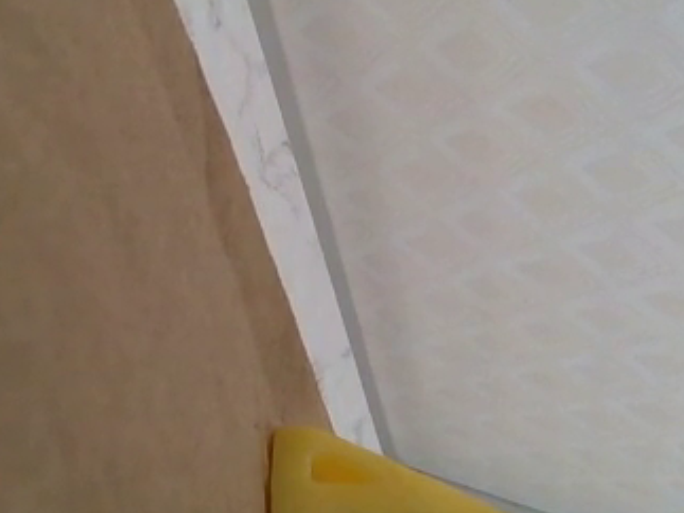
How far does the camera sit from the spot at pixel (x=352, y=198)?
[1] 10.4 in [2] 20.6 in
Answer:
[2]
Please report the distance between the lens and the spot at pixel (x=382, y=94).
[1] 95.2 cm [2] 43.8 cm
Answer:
[2]
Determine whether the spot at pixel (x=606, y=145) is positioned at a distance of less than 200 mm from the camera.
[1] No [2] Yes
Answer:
[1]
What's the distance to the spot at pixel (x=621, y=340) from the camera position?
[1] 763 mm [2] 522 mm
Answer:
[2]
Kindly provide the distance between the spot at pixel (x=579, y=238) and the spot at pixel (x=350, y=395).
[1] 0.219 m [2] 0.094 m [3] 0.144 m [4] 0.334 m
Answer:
[1]
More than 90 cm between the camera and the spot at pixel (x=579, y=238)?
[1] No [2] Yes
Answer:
[1]
